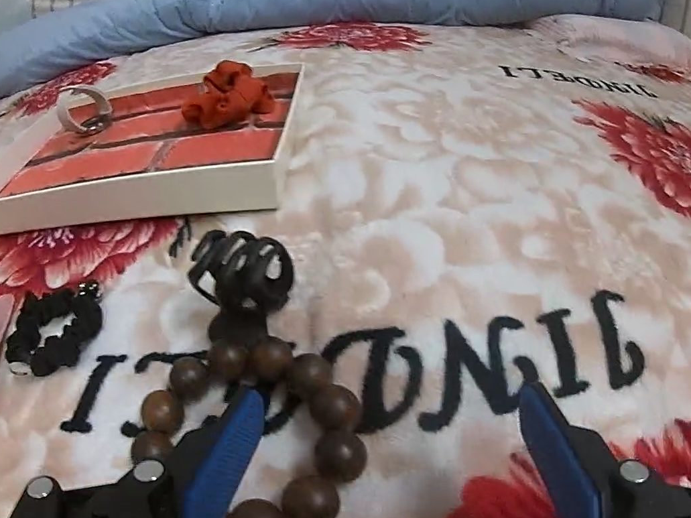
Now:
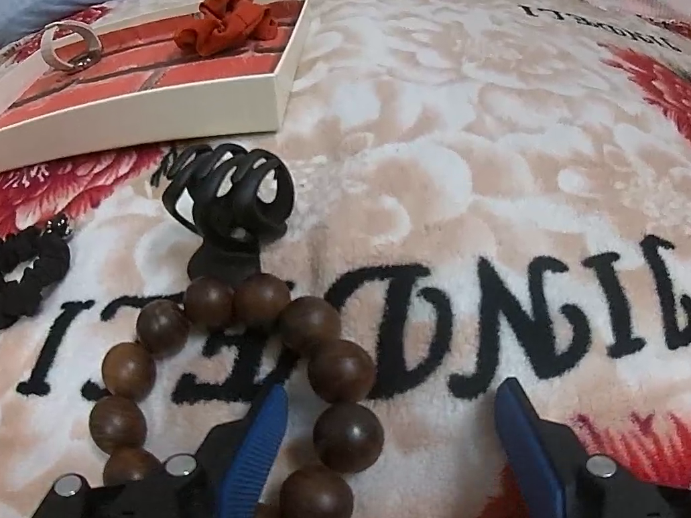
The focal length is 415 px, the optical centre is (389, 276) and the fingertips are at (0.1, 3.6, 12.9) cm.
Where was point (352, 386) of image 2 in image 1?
[342, 419]
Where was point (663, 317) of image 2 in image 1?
[608, 362]
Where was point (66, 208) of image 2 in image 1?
[93, 272]
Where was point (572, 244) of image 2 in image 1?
[529, 303]
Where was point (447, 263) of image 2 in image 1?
[419, 325]
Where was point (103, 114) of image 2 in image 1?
[121, 190]
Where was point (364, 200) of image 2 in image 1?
[351, 273]
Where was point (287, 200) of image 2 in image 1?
[288, 277]
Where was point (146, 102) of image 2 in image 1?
[159, 182]
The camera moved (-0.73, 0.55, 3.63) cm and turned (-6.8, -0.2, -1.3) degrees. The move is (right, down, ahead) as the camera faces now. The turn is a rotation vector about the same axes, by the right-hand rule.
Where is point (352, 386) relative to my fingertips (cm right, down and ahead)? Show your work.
Match in image 1: (342, 419)
Lens distortion: too large to triangulate
Estimated depth ≈ 11.1 cm
Right of the camera = (x − centre x) × depth / focal length = (352 − 389) × 11.1 / 415 = -1.0 cm
Down from the camera = (y − centre y) × depth / focal length = (386 − 276) × 11.1 / 415 = 2.9 cm
From the fingertips = (right, down, depth) − fingertips = (-1.0, 2.9, 11.1) − (0.1, 3.6, 12.9) = (-1.1, -0.7, -1.8) cm
Between the fingers? maybe
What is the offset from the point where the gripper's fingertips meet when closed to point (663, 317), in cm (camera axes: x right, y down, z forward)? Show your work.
Match in image 1: (608, 362)
Lens distortion: too large to triangulate
Estimated depth ≈ 14.0 cm
Right of the camera ≈ 11.1 cm
Down from the camera ≈ 1.7 cm
From the fingertips = (right, down, depth) − fingertips = (11.1, 1.7, 14.0) − (0.1, 3.6, 12.9) = (11.0, -1.9, 1.1) cm
Between the fingers? no
